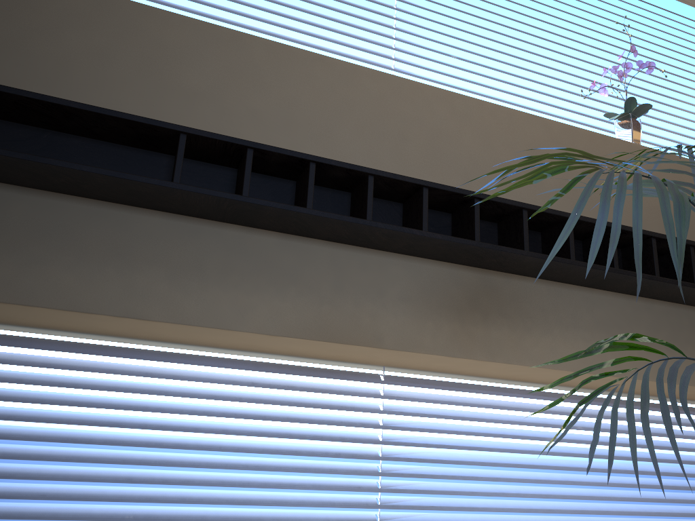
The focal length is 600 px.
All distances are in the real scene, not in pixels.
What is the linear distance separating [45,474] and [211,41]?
1609mm

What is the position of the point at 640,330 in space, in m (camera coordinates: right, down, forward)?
(1.26, 0.23, 2.59)

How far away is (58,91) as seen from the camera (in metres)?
1.96

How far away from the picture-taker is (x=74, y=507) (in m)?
1.99

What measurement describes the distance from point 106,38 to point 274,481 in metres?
1.68

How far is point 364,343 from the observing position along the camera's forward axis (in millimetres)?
2115

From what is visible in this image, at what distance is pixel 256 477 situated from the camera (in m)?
2.22

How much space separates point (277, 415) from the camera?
229 centimetres

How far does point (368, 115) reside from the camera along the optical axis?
2376 mm

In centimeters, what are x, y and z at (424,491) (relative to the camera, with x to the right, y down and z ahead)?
(31, 86, 241)

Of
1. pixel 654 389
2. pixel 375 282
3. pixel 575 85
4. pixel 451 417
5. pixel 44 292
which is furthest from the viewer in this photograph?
pixel 575 85

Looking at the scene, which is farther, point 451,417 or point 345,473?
point 451,417

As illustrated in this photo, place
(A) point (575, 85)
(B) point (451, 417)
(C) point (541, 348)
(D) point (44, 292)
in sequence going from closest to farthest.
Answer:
(D) point (44, 292) < (C) point (541, 348) < (B) point (451, 417) < (A) point (575, 85)

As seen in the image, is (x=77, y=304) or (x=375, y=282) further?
(x=375, y=282)

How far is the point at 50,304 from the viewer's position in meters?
1.79

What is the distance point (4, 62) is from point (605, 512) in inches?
116

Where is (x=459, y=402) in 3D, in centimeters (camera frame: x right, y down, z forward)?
(48, 54, 258)

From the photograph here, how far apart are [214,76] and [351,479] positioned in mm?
1607

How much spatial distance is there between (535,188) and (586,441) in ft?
3.88

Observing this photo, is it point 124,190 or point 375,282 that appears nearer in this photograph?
point 124,190

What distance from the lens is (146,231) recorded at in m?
1.95

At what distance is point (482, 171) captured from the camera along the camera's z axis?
8.22ft

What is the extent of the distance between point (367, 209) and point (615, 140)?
4.95ft
